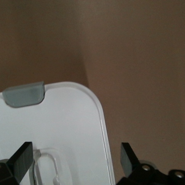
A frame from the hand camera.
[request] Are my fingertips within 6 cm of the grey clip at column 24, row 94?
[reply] no
